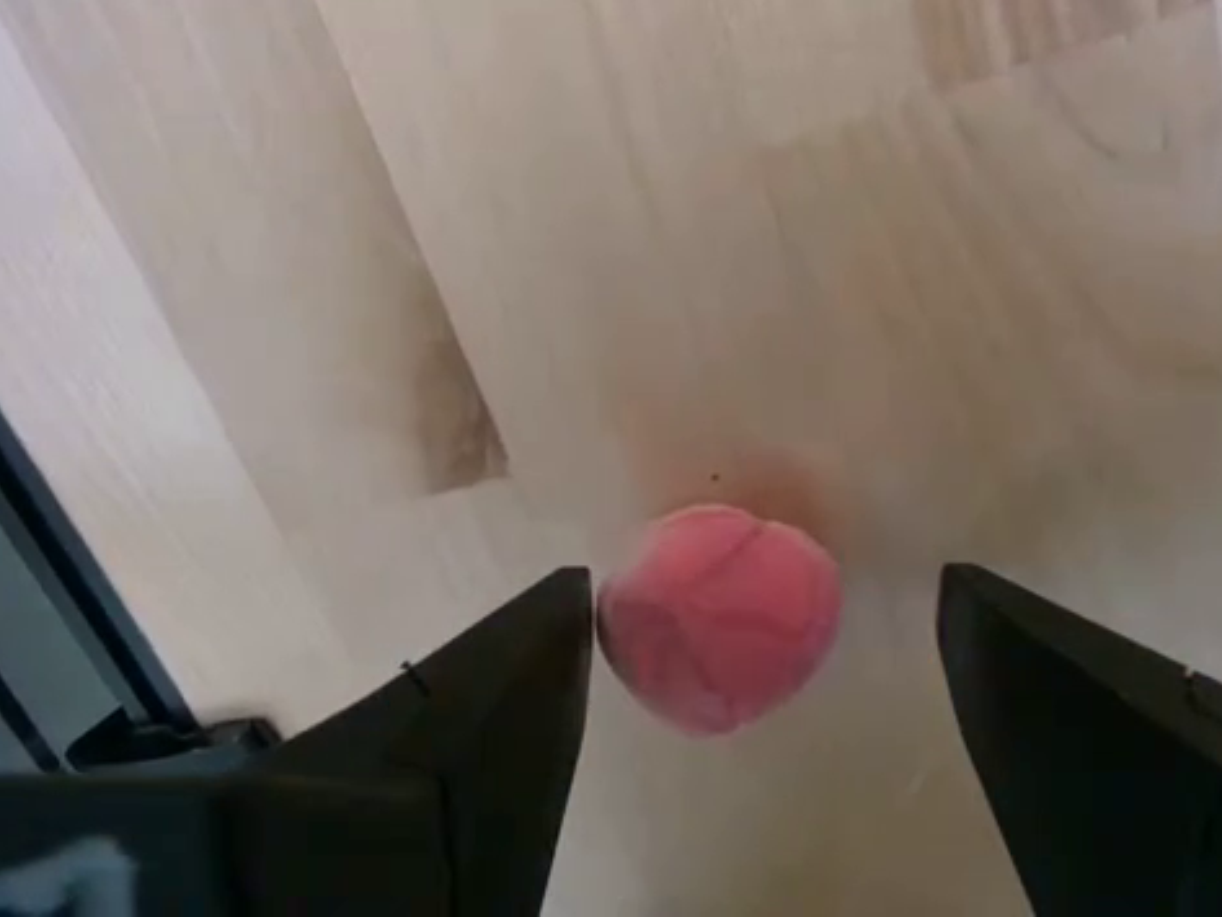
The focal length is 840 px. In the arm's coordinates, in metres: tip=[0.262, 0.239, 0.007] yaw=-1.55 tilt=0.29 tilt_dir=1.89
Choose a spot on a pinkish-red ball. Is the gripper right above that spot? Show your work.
Pinkish-red ball: pixel (722, 605)
Where the gripper would land: (763, 598)
Error right in the image ≈ -0.004 m
Error up in the image ≈ 0.004 m
Image right, in the arm's axes = (cos(yaw), sin(yaw)) = (cos(-1.55), sin(-1.55)) = (0.021, -1.000)
Image up, in the arm's axes = (-sin(yaw), cos(yaw)) = (1.000, 0.021)
Move = error right * image right + error up * image up = -0.004 * (0.021, -1.000) + 0.004 * (1.000, 0.021) = (0.004, 0.004) m
Goal = tip + move = (0.262, 0.239) + (0.004, 0.004) = (0.266, 0.243) m
Length of the move = sqrt(0.004^2 + 0.004^2) = 0.006 m
Lined up (within 0.02 m)? 0.006 < 0.02, so yes
